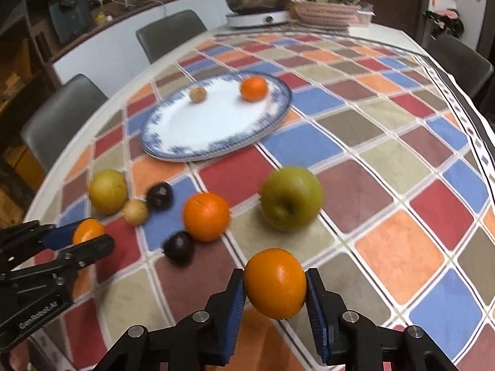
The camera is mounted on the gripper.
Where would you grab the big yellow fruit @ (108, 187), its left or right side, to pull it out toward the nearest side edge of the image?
Left.
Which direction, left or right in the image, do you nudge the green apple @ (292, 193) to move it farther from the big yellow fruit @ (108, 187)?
Right.
